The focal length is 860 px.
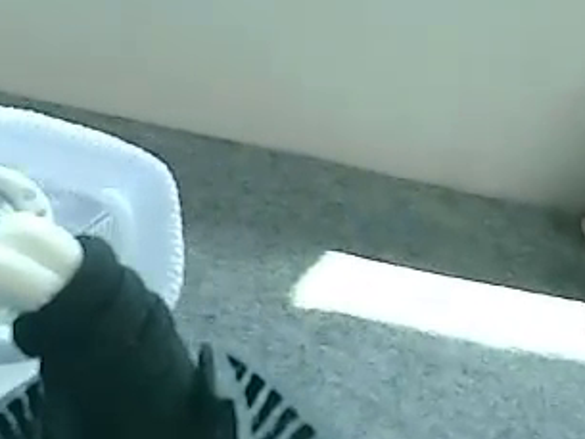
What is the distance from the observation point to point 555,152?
560mm

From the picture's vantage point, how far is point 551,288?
0.51 metres

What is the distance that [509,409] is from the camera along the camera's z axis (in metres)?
0.41

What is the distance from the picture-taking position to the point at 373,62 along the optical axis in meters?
0.51

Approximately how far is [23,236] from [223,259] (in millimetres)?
327

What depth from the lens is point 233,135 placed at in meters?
0.53

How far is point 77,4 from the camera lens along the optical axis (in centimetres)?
46.8

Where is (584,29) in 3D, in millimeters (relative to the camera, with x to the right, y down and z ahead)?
(164, -108, 511)

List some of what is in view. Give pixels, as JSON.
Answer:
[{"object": "black cord", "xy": [127, 370]}]

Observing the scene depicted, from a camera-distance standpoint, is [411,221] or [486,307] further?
[411,221]

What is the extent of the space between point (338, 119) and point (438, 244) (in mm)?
96

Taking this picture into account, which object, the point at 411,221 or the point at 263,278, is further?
the point at 411,221

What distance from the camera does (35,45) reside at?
18.85 inches

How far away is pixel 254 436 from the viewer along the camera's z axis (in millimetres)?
106

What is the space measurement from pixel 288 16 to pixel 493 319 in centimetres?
19.8

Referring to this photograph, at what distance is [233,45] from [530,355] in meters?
0.23

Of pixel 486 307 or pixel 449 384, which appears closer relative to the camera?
pixel 449 384

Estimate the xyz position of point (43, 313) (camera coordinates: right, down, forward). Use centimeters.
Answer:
(-3.2, 1.2, 10.8)
